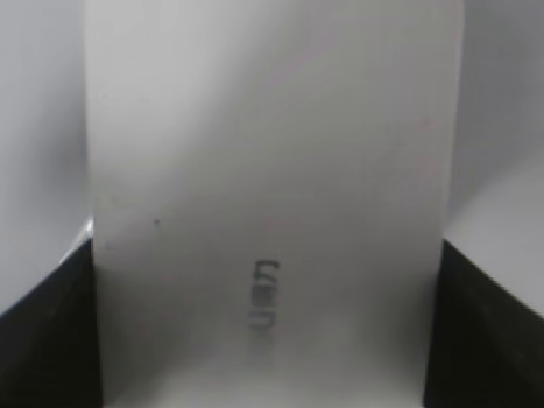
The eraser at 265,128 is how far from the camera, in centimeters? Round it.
The camera is 9 cm from the eraser at 265,128.
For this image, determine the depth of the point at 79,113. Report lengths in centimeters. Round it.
15 cm or so.
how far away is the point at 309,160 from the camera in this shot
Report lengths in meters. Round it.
The depth is 0.09 m.
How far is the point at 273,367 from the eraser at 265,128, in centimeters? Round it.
Just about 4 cm.
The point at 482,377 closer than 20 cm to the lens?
yep
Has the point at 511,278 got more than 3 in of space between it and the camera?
yep
